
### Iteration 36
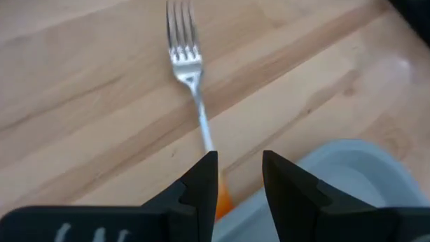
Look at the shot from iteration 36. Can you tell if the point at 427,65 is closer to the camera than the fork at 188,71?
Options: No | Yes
No
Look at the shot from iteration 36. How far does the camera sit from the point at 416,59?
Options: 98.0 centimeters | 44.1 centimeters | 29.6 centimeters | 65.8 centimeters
29.6 centimeters

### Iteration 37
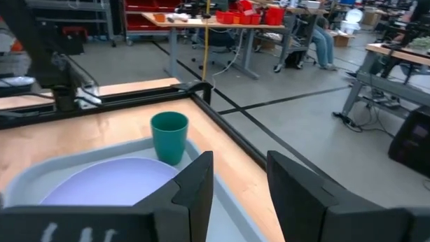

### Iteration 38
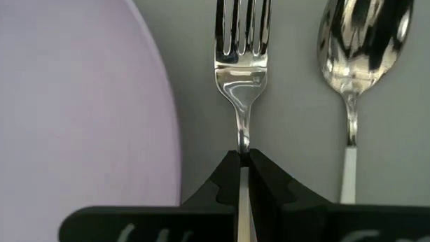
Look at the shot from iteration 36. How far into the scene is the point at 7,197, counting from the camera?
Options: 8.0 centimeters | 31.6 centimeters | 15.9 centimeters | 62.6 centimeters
15.9 centimeters
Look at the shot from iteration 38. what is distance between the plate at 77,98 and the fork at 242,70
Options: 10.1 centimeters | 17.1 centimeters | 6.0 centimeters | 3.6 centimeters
10.1 centimeters
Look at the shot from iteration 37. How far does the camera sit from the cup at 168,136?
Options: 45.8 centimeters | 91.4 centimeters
45.8 centimeters
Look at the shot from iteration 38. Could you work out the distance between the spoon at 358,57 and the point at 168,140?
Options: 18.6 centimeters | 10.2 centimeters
10.2 centimeters
